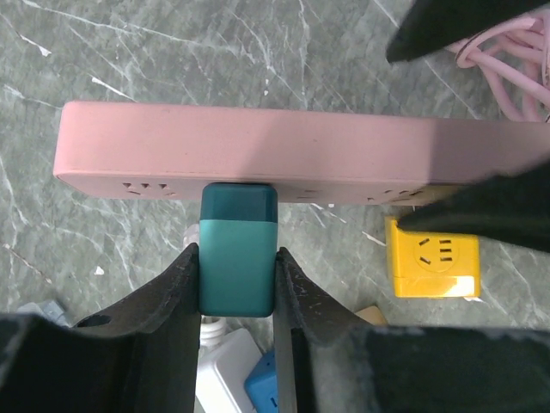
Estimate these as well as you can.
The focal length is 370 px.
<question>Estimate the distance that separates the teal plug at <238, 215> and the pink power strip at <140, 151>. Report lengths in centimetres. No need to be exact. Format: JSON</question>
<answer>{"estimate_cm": 4}</answer>
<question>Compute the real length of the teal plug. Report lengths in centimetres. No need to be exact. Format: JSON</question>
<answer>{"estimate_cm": 4}</answer>
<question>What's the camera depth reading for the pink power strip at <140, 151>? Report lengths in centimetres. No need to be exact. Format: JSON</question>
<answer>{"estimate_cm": 13}</answer>
